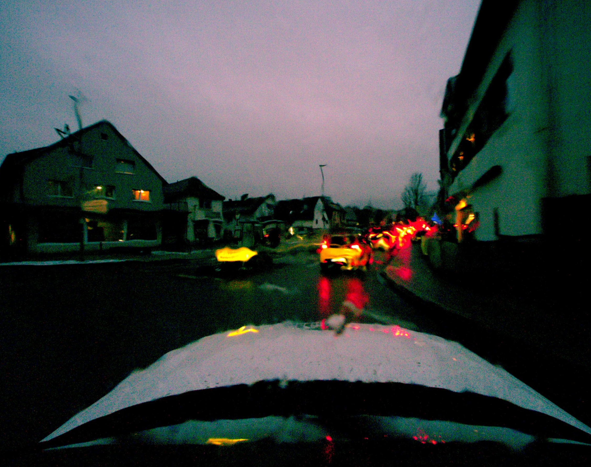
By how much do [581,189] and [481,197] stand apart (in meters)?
5.23

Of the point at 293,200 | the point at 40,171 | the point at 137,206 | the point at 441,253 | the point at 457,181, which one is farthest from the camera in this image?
the point at 293,200

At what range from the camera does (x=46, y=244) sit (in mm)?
22825

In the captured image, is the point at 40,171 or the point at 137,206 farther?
the point at 137,206

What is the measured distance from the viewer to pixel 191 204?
1299 inches

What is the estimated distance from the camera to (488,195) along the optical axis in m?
8.93

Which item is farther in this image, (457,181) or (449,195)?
(449,195)

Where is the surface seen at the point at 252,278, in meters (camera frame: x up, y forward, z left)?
(-1.45, 8.42, 1.37)

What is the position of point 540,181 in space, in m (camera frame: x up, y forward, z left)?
(1.18, 5.38, -5.65)

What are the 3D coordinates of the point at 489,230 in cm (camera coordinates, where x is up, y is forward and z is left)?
(9, 918, -747)

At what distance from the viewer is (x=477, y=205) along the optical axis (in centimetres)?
1070

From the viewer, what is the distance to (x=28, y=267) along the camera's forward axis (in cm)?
1295

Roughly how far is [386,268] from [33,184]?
2826cm

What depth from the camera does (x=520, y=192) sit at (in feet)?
20.6

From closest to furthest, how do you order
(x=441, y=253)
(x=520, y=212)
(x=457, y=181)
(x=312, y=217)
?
(x=520, y=212)
(x=441, y=253)
(x=457, y=181)
(x=312, y=217)

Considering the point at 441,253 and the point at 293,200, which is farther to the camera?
the point at 293,200

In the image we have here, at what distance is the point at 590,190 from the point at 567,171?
587 millimetres

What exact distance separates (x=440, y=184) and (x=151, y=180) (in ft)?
98.4

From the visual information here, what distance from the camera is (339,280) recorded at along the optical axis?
9570 millimetres

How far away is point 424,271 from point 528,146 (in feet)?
15.1

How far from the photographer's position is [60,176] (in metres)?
23.3

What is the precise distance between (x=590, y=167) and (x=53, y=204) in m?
32.3

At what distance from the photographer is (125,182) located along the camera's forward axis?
88.0 feet
